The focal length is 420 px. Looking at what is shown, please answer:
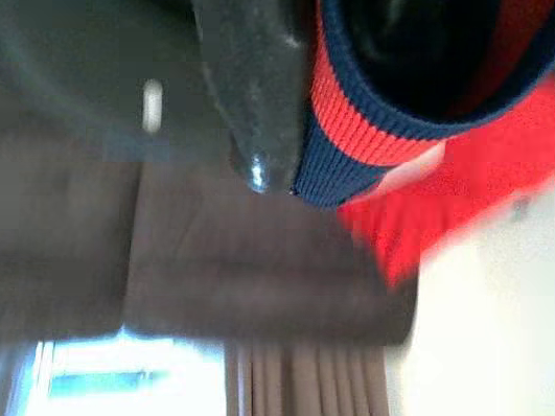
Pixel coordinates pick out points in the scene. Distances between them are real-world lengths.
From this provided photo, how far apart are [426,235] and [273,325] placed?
0.42m

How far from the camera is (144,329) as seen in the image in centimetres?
93.5

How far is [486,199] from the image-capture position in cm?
86.5

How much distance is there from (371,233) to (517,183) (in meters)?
0.35

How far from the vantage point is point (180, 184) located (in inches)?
35.84

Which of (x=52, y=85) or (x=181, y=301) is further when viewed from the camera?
(x=181, y=301)

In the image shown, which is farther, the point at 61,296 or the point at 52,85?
the point at 61,296

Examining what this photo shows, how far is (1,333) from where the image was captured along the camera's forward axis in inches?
34.24

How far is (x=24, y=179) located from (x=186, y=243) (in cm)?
35.5

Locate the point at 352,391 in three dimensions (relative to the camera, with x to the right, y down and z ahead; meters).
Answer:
(0.223, 0.544, 1.219)

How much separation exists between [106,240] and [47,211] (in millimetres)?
131

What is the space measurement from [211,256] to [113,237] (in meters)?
0.22

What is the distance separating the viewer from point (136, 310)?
36.78 inches

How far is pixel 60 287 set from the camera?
35.16 inches

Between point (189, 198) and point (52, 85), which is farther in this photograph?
point (189, 198)

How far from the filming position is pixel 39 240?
2.914ft

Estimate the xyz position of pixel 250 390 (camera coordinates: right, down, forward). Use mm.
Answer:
(-77, 510, 1156)

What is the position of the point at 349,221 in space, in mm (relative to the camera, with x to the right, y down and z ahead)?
(179, 32, 1042)

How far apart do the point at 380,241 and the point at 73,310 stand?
2.399 feet

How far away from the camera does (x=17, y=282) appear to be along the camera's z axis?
34.29 inches

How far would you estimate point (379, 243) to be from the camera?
1.05m
